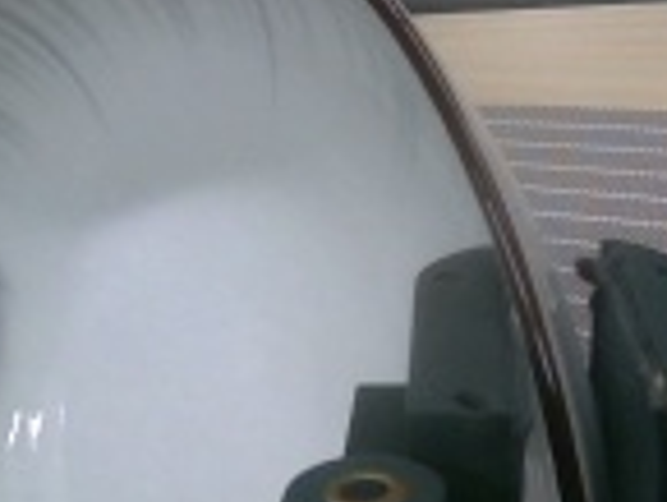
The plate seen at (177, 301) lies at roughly 171 millimetres from the camera.
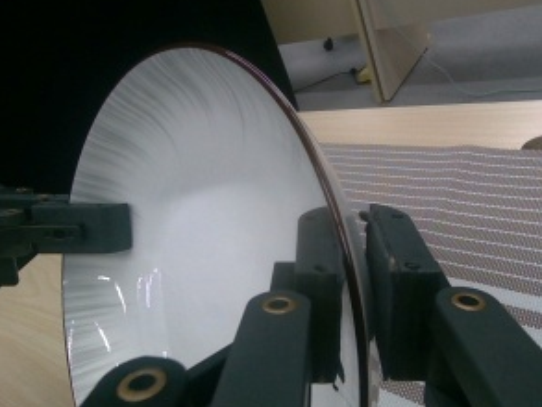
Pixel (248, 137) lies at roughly 140 millimetres from the camera.
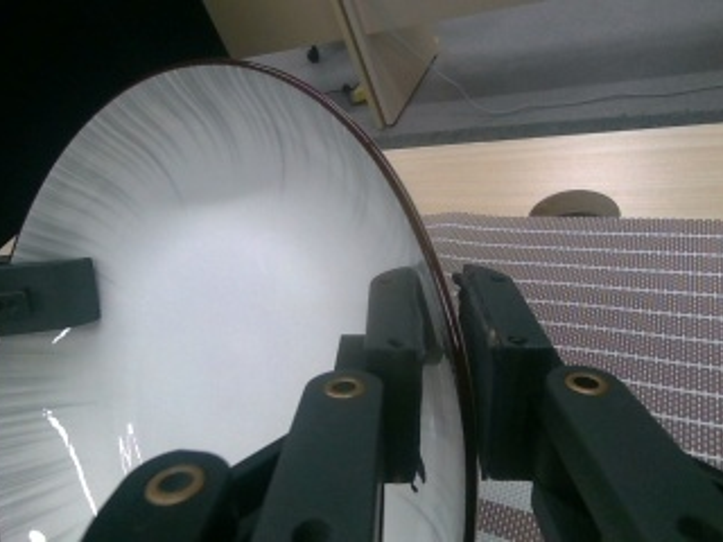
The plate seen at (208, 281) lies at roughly 174 millimetres from the camera.
